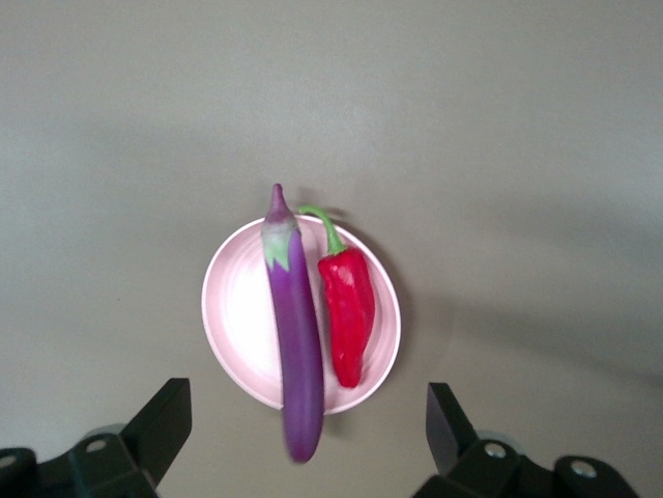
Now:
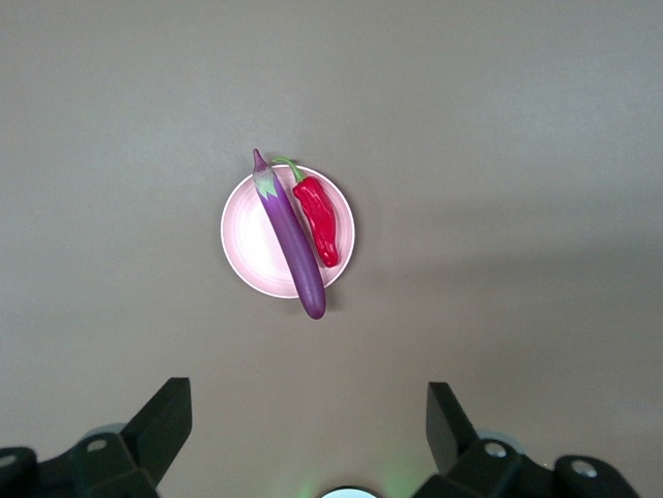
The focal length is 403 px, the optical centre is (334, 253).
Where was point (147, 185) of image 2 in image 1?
[132, 185]
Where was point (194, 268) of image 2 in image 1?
[168, 312]
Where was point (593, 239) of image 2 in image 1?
out of view
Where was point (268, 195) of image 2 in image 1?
[275, 264]
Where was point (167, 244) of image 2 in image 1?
[142, 270]
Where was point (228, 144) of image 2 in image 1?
[249, 159]
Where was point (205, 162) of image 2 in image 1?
[212, 176]
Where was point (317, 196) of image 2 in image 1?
[352, 282]
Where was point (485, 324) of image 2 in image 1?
out of view
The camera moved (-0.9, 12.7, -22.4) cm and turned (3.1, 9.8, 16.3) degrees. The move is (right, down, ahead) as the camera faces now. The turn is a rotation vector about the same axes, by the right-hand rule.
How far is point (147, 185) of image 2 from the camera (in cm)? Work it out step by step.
Same point in image 1: (132, 185)
Lens distortion: small
With the camera's turn undone = (132, 185) rotated by (-3.1, -9.8, -16.3) degrees = (29, 277)
Parallax in x = 29 - 147 = -118 px
Pixels from centre = 29 - 334 = -305 px
Depth = (focal length * move right - pixels from centre * move ahead) / parallax = (403 * (-0.9) - (-305) * (-22.4)) / (-118) = (-362.7 - 6832) / (-118) = -7194.7 / (-118) = 61.0 cm
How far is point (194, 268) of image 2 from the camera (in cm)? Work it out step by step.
Same point in image 1: (168, 312)
Lens distortion: small
With the camera's turn undone = (168, 312) rotated by (-3.1, -9.8, -16.3) degrees = (108, 400)
Parallax in y = 400 - 268 = 132 px
Pixels from centre = 400 - 253 = 147 px
Depth = (focal length * move down - pixels from centre * move ahead) / parallax = (403 * 12.7 - 147 * (-22.4)) / 132 = (5118.1 - (-3292.8)) / 132 = 8410.9 / 132 = 63.7 cm
